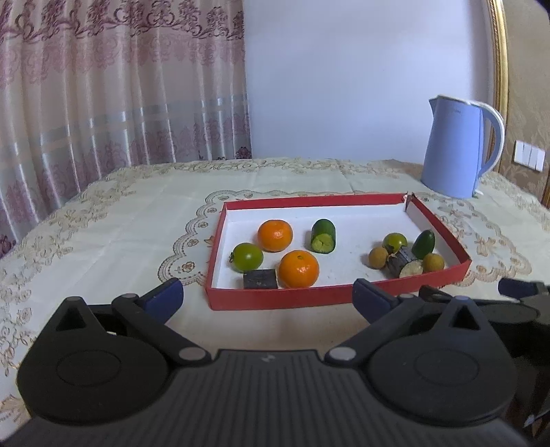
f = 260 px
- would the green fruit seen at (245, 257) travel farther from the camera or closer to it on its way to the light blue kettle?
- Farther
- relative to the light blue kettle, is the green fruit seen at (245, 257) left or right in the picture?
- Left
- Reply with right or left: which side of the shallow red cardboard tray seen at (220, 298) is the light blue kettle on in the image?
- Right
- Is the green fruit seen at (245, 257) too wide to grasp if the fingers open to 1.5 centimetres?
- Yes
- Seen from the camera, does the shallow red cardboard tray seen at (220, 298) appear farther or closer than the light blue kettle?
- Closer
